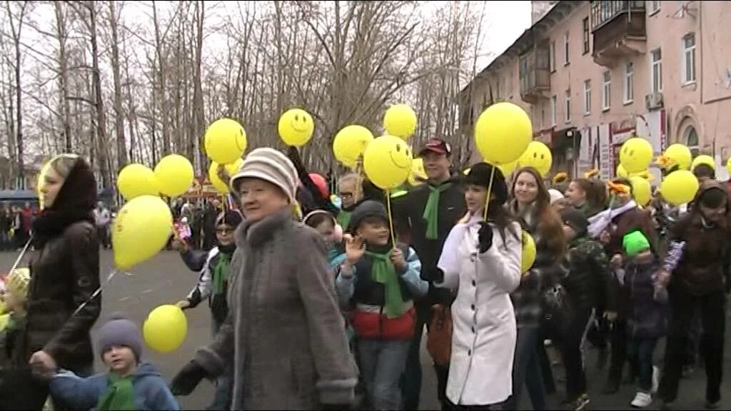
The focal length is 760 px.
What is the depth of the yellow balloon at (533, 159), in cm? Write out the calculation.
Edges: (520, 156), (550, 168)
Actual size ≈ 27.9 cm
Size in the image = √((550 − 520)² + (168 − 156)²) = 32 px
Depth = focal length × actual size / size in the image = 760 × 27.9 / 32 = 662.6 cm
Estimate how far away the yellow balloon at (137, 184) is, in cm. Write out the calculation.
Edges: (116, 184), (158, 184)
Actual size ≈ 29.3 cm
Size in the image = 158 − 116 = 42 px
Depth = focal length × actual size / size in the image = 760 × 29.3 / 42 = 530.2 cm
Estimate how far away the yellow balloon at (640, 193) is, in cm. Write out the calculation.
Edges: (637, 176), (644, 206)
Actual size ≈ 30.0 cm
Size in the image = √((644 − 637)² + (206 − 176)²) = 31 px
Depth = focal length × actual size / size in the image = 760 × 30.0 / 31 = 735.5 cm
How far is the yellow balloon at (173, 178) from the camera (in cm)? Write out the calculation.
Edges: (173, 154), (173, 197)
Actual size ≈ 31.4 cm
Size in the image = 197 − 154 = 43 px
Depth = focal length × actual size / size in the image = 760 × 31.4 / 43 = 555.0 cm
